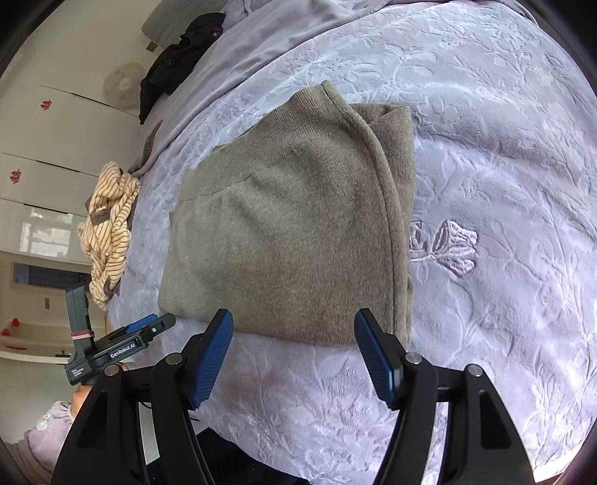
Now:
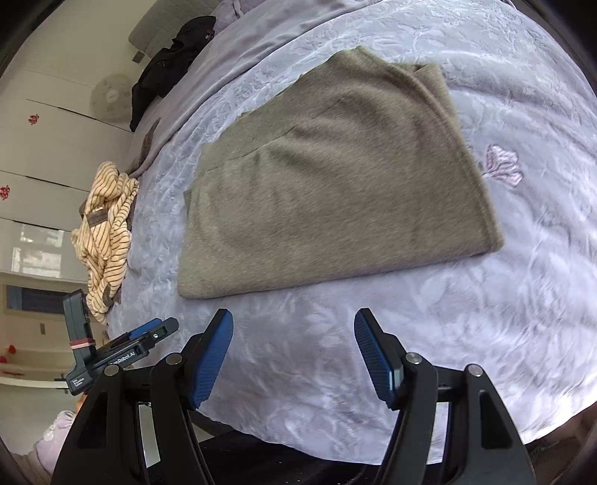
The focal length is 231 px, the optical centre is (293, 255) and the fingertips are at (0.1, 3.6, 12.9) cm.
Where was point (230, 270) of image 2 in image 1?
[195, 299]
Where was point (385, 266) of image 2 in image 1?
[292, 337]
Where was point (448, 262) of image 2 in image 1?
[350, 346]
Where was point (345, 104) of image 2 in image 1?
[297, 157]
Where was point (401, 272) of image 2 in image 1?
[308, 344]
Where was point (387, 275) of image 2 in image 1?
[297, 343]
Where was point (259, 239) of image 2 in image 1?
[215, 280]
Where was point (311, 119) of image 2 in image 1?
[266, 168]
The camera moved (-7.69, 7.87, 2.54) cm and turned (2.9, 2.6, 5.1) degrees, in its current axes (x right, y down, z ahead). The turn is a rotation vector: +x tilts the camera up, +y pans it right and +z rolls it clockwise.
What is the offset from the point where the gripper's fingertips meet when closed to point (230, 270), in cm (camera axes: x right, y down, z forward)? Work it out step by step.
In image 1: (195, 299)
Lens distortion: too large to triangulate
Estimated depth ≈ 27.8 cm
Right of the camera ≈ -7.8 cm
Down from the camera ≈ 1.9 cm
Offset = (right, down, depth) - fingertips = (-7.8, 1.9, 27.8) - (0.1, 3.6, 12.9) = (-7.9, -1.7, 14.9) cm
Between the fingers? no
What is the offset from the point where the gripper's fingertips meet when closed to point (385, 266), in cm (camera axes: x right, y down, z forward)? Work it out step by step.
In image 1: (292, 337)
Lens distortion: small
With the camera's turn undone = (292, 337) rotated by (-2.9, -2.6, -5.1) degrees = (289, 351)
Parallax in x = 289 - 385 = -96 px
Pixels from centre = 289 - 293 = -4 px
Depth = (focal length * move right - pixels from centre * move ahead) / parallax = (231 * (-7.69) - (-4) * 2.54) / (-96) = (-1776.39 - (-10.16)) / (-96) = -1766.23 / (-96) = 18.4 cm
Right of the camera ≈ 7.8 cm
Down from the camera ≈ 0.9 cm
Offset = (right, down, depth) - fingertips = (7.8, 0.9, 18.4) - (0.1, 3.6, 12.9) = (7.7, -2.7, 5.5) cm
Between the fingers? no
